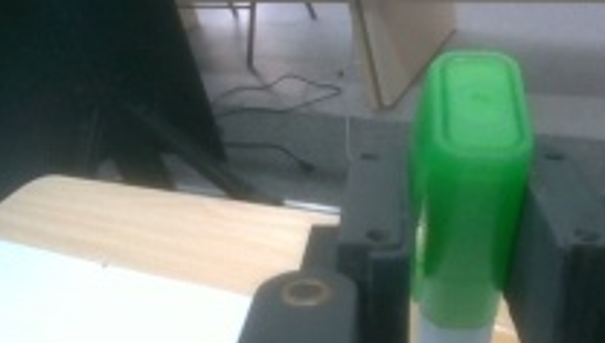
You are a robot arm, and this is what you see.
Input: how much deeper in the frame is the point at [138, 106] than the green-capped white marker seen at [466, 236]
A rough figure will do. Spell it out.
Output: One hundred thirty-four centimetres
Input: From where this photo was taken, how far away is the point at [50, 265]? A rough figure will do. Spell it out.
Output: Forty-five centimetres
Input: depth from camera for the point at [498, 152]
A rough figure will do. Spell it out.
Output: Eight centimetres
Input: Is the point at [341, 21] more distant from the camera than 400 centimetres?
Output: No
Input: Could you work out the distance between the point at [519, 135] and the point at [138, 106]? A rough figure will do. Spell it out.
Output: One hundred forty centimetres
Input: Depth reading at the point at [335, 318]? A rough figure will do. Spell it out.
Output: Seven centimetres
